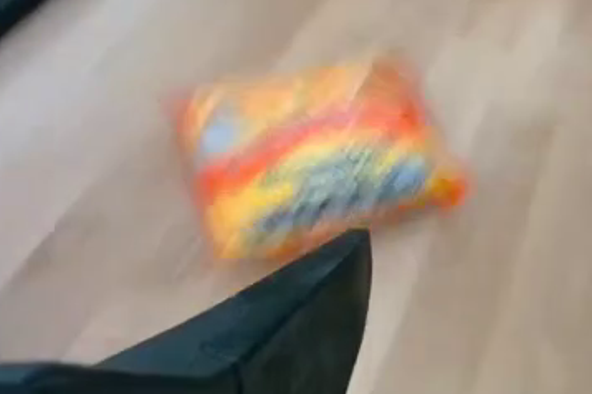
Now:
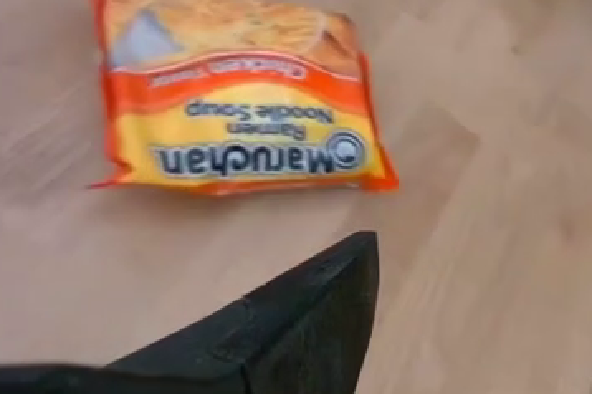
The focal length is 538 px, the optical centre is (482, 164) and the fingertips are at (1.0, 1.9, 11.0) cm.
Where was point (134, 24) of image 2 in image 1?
[206, 128]
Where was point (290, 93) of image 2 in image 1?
[341, 145]
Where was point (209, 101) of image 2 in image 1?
[275, 172]
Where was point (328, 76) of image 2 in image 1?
[373, 119]
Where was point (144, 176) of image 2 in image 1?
[236, 249]
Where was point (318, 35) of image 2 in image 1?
[358, 86]
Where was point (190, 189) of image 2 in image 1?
[276, 251]
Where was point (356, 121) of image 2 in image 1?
[409, 150]
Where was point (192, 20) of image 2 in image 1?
[250, 110]
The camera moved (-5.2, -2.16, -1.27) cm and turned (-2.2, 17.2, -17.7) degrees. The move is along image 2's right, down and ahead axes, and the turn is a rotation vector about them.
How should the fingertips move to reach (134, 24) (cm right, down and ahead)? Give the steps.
Match in image 1: (206, 128)
Lens distortion: small
With the camera's turn undone = (206, 128) rotated by (2.2, -17.2, 17.7) degrees = (-8, -35)
Shift in x = -8 - 134 = -142 px
Pixels from centre = -8 - 482 = -490 px
Depth = (focal length * move right - pixels from centre * move ahead) / shift = (538 * (-5.2) - (-490) * (-1.27)) / (-142) = (-2797.6 - 622.3) / (-142) = -3419.9 / (-142) = 24.1 cm
Right of the camera ≈ -15.8 cm
Down from the camera ≈ -6.4 cm
From the fingertips = (right, down, depth) - fingertips = (-15.8, -6.4, 24.1) - (1.0, 1.9, 11.0) = (-16.8, -8.3, 13.1) cm
Between the fingers? no
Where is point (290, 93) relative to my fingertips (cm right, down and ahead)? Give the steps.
Match in image 1: (341, 145)
Lens distortion: small
With the camera's turn undone = (341, 145) rotated by (2.2, -17.2, 17.7) degrees = (168, 45)
Shift in x = 168 - 290 = -122 px
Pixels from centre = 168 - 482 = -314 px
Depth = (focal length * move right - pixels from centre * move ahead) / shift = (538 * (-5.2) - (-314) * (-1.27)) / (-122) = (-2797.6 - 398.78) / (-122) = -3196.38 / (-122) = 26.2 cm
Right of the camera = (x - centre x) * depth / focal length = (290 - 482) * 26.2 / 538 = -9.4 cm
Down from the camera = (y - centre y) * depth / focal length = (93 - 164) * 26.2 / 538 = -3.5 cm
From the fingertips = (right, down, depth) - fingertips = (-9.4, -3.5, 26.2) - (1.0, 1.9, 11.0) = (-10.4, -5.4, 15.2) cm
Between the fingers? no
